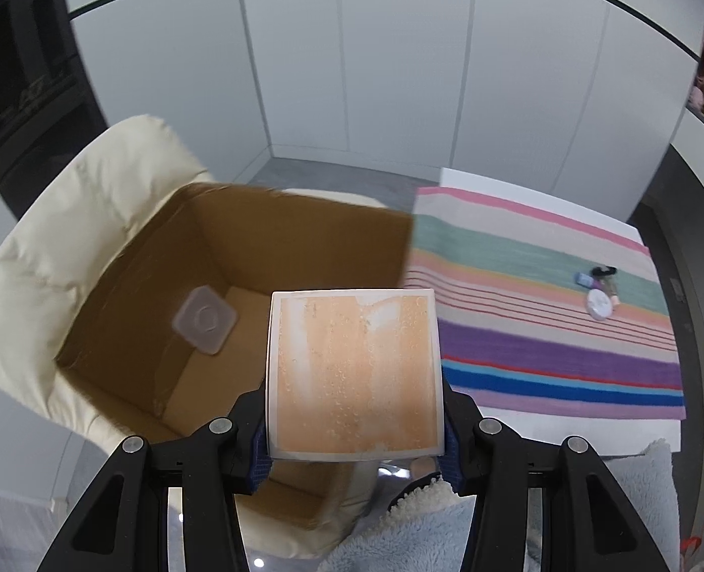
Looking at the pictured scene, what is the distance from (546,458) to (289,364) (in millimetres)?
80

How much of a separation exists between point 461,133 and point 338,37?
2.065 feet

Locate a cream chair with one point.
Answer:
(53,270)

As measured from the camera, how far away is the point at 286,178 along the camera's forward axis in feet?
4.605

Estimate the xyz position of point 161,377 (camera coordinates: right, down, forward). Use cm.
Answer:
(-28.4, 13.5, 38.5)

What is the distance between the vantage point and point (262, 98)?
4.079 feet

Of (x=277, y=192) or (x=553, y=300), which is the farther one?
(x=553, y=300)

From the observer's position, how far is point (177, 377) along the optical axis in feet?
1.358

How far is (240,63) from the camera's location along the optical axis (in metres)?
1.021

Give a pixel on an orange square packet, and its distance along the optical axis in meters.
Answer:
(355,371), 0.085 meters

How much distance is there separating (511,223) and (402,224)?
35.1 cm

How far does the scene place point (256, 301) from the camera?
0.495 m

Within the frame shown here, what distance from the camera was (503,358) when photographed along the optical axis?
38.5cm

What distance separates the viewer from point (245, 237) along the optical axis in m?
0.396

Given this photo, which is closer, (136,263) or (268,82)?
(136,263)

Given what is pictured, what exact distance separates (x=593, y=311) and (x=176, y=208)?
65.3 cm

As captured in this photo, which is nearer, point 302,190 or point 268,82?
point 302,190

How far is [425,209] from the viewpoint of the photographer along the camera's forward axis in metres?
0.548

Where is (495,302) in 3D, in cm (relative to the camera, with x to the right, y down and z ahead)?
(21.9, 2.5, 43.7)

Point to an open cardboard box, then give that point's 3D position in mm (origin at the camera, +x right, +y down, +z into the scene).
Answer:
(304, 229), at (-55, -65, 353)
